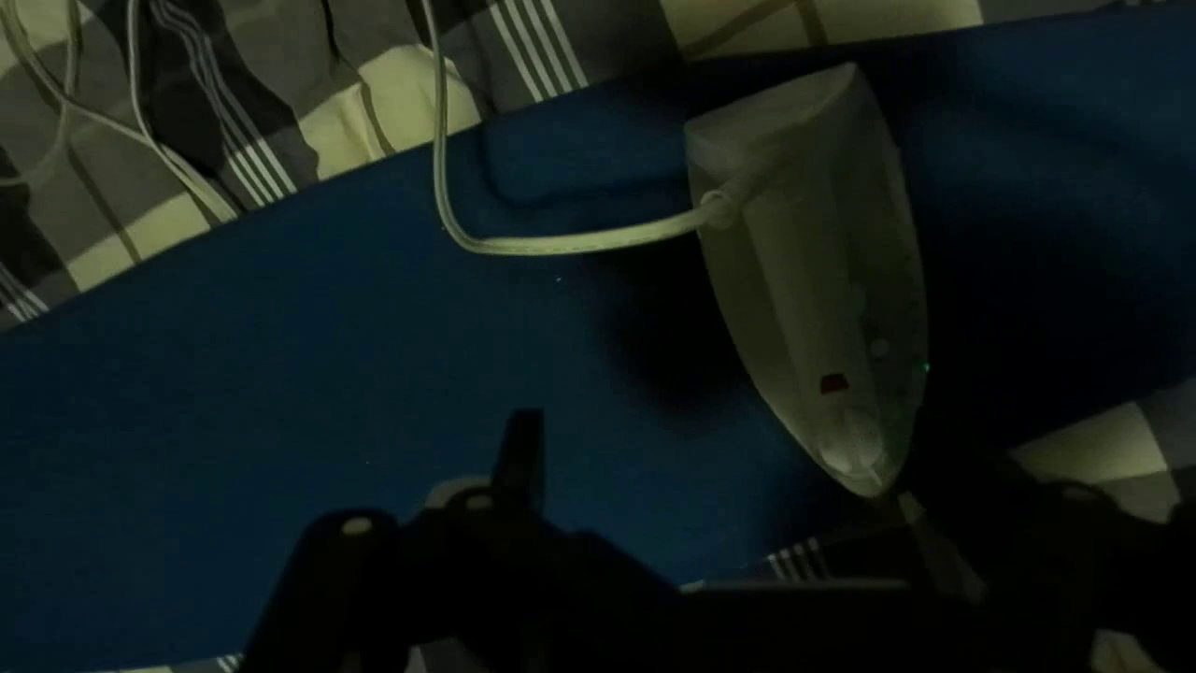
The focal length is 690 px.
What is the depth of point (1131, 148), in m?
0.347
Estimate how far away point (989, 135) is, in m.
0.364
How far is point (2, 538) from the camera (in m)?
0.630
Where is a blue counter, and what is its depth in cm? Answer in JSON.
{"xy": [280, 392], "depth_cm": 52.0}
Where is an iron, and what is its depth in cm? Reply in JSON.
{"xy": [814, 272], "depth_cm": 28.3}
